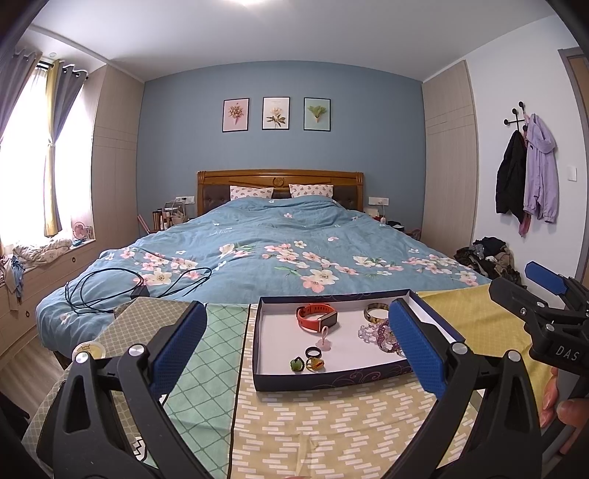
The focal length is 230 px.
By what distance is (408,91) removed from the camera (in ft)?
7.190

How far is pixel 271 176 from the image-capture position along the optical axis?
7.650 ft

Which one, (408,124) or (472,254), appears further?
(408,124)

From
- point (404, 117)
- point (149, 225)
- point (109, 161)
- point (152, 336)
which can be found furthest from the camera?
point (149, 225)

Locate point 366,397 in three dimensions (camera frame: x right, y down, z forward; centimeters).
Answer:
(8.2, 18.8, 20.8)

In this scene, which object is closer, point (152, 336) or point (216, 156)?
point (152, 336)

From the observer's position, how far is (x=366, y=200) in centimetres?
249.4

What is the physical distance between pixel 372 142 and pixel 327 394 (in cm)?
261.9

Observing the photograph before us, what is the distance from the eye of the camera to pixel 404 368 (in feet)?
0.763

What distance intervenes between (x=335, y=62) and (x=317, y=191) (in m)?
1.661

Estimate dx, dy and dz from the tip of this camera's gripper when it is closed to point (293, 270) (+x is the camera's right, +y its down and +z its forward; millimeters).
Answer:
(-12, 69, 575)

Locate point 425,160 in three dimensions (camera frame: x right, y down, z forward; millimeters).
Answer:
(1615, -966, 2401)

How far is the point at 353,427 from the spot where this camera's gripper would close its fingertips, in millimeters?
177

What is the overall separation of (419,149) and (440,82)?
3.092 ft

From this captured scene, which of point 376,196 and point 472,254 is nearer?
point 472,254

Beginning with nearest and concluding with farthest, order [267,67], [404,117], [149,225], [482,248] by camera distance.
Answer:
1. [482,248]
2. [267,67]
3. [404,117]
4. [149,225]

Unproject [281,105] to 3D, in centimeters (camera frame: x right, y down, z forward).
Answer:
(-17.3, -147.3, 222.1)

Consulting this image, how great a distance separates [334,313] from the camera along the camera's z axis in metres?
0.353

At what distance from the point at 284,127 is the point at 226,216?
1.250 m

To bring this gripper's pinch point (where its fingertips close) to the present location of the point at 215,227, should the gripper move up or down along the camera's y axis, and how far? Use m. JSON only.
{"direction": "up", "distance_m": 0.098}

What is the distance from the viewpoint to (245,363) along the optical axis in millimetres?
265

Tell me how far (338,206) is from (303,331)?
1.865 m

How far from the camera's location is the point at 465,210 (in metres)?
1.763

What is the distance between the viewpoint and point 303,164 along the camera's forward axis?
2.387 metres

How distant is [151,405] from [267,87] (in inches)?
109.10

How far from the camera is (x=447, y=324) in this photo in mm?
290

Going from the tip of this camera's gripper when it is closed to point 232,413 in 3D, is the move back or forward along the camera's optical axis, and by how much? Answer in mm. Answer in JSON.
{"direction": "forward", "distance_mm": 51}
